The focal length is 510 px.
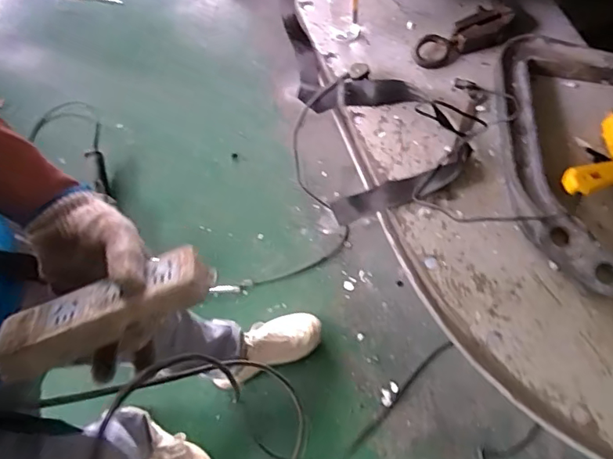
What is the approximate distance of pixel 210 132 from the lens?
1558mm

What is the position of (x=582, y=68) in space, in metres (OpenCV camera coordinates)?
(0.502, -0.293, 0.868)

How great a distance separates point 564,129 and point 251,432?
2.995 ft

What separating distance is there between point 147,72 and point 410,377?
1210 mm

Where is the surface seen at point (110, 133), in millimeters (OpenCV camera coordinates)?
(-556, -280, 1563)

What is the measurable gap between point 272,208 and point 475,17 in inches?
29.37

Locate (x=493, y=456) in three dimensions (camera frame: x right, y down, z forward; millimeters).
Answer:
(425, 514, 1140)

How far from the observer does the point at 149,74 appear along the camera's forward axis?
166.4cm

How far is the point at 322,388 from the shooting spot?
1247 millimetres

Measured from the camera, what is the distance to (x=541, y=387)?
69.0cm

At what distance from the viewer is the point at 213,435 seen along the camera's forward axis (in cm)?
120.7

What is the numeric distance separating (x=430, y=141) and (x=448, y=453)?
28.50 inches

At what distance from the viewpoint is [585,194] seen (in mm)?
755

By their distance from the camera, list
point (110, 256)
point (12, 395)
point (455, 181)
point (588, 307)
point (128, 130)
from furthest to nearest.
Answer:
point (128, 130) → point (455, 181) → point (588, 307) → point (12, 395) → point (110, 256)

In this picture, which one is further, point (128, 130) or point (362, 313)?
point (128, 130)

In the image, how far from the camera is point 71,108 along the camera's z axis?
160.7 cm

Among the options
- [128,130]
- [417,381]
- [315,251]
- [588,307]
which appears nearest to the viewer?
[588,307]

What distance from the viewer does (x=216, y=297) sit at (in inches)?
53.27

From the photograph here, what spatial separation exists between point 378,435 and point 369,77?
80.0 cm

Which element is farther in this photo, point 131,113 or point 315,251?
point 131,113

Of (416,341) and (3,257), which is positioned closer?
(3,257)

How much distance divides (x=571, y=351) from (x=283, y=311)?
2.480 ft

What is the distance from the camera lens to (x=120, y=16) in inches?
69.28
